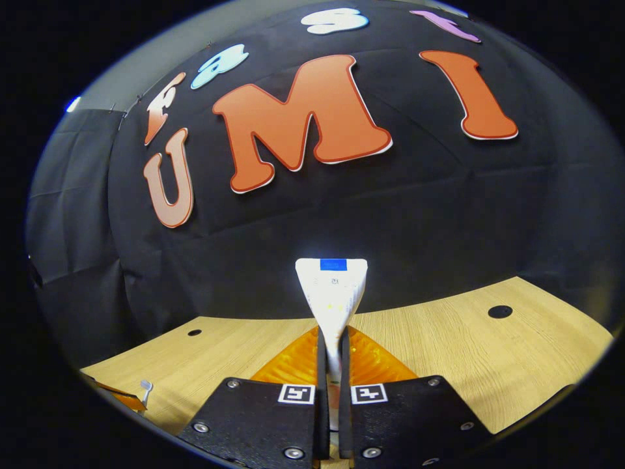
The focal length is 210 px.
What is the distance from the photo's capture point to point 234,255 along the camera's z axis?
0.502m

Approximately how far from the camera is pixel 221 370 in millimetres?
310

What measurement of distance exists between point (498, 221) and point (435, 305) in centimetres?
25.4

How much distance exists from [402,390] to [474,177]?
16.47 inches

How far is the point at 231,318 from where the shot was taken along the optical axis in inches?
23.33

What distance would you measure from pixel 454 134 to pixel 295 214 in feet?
1.236

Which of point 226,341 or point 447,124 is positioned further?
point 226,341

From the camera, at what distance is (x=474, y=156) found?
0.286m

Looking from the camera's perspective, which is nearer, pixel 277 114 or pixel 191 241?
pixel 277 114

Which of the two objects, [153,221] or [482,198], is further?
[153,221]

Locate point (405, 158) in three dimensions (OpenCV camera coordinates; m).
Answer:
(0.169, -0.161, 0.335)

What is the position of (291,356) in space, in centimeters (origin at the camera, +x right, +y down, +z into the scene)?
(-1.4, 7.9, 10.0)

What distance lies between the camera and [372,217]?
15.26 inches

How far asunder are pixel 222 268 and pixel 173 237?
23.1cm

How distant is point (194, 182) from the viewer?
0.483 m

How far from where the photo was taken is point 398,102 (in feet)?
0.984

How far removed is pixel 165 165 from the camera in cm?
50.4
